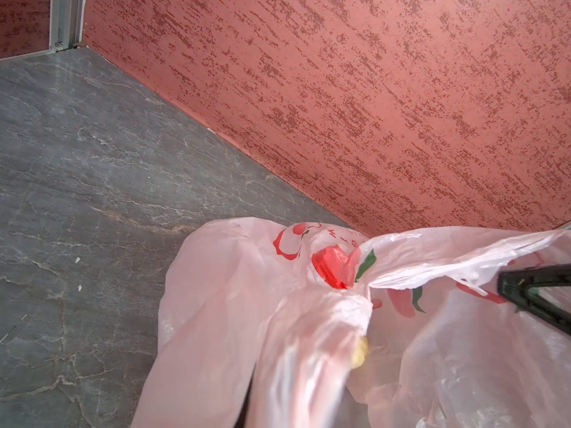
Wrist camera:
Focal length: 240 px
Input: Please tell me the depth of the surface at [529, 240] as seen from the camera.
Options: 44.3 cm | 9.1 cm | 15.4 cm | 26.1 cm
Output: 15.4 cm
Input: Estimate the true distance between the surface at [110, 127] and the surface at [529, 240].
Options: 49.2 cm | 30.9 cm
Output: 49.2 cm
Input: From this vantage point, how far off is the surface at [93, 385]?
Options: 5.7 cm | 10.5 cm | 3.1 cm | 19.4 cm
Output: 19.4 cm
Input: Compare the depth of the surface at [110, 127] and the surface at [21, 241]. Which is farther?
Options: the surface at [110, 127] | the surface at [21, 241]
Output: the surface at [110, 127]
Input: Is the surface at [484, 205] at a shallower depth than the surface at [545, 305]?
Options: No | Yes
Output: No
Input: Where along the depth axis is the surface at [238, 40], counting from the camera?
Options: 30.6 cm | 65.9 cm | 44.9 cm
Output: 44.9 cm
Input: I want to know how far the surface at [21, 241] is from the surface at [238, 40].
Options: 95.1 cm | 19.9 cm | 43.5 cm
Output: 43.5 cm
